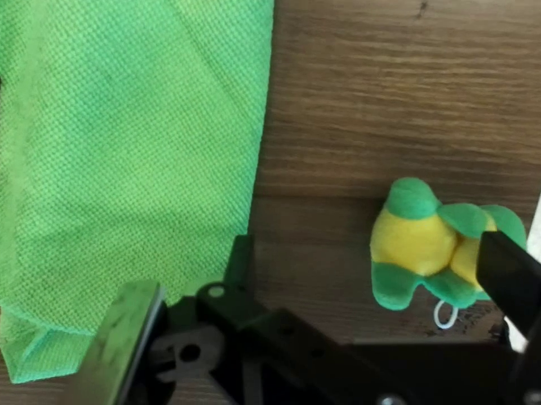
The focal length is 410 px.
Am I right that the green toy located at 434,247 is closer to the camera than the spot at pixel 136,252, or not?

Yes.

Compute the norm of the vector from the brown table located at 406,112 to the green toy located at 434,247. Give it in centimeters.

Close to 6.0 cm.

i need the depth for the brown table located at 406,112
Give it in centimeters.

Somewhere near 17.6 cm.

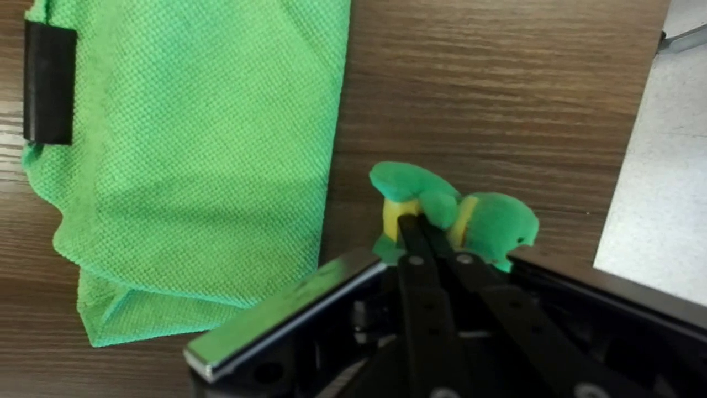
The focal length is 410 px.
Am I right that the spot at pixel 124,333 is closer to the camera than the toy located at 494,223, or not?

No.

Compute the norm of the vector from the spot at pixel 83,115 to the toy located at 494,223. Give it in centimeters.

Close to 17.9 cm.

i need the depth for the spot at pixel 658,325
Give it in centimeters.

Somewhere near 9.2 cm.

